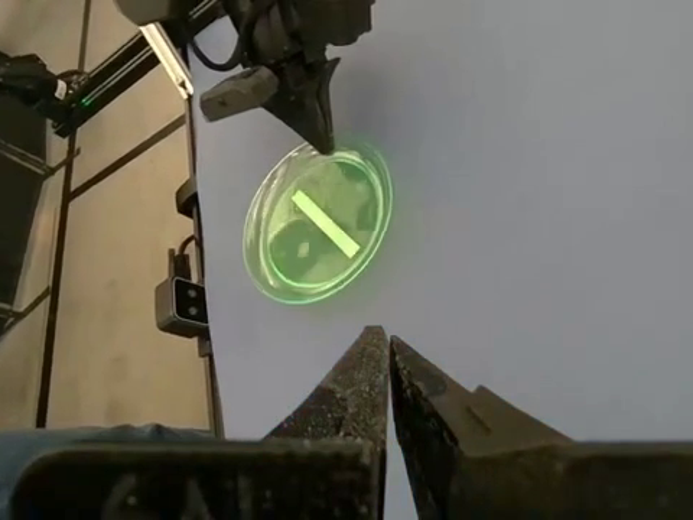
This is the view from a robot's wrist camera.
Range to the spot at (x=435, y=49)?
42.6 cm

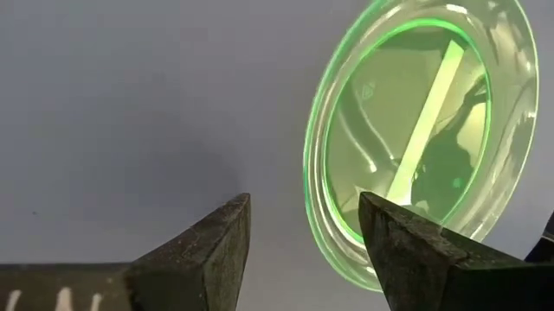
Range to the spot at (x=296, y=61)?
10.6 cm

